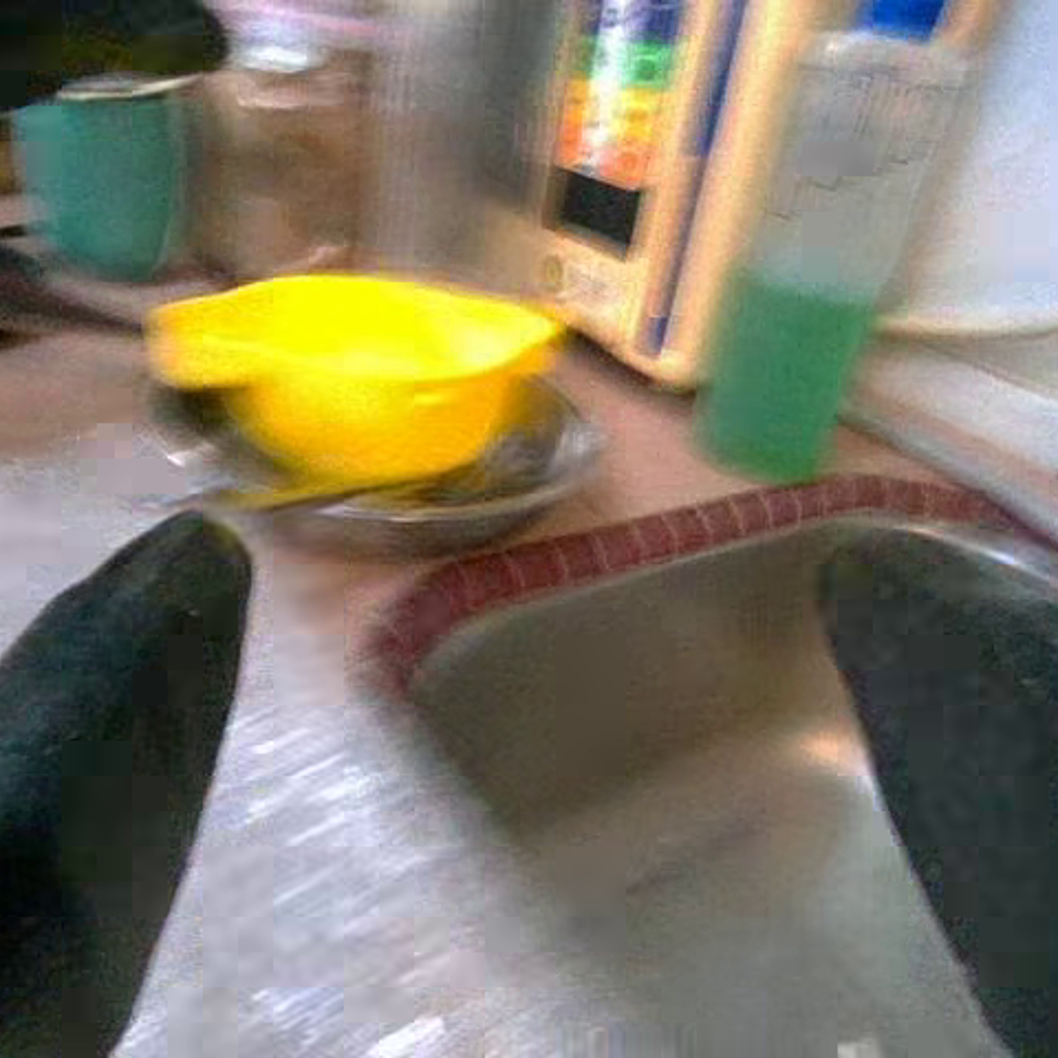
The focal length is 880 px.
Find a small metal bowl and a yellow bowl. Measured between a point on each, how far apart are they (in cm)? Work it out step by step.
Small metal bowl: at (384, 523), depth ≈ 27.2 cm
Yellow bowl: at (355, 375), depth ≈ 27.2 cm
Gap in the image plane ≈ 4.6 cm
Depth gap = 27.2 - 27.2 = 0.0 cm
Distance = sqrt(gap in the image plane^2 + depth gap^2) = sqrt(4.6^2 + 0.0^2) = 4.6 cm
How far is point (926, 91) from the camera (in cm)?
30.7
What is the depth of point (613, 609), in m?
0.332
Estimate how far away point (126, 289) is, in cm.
48.0
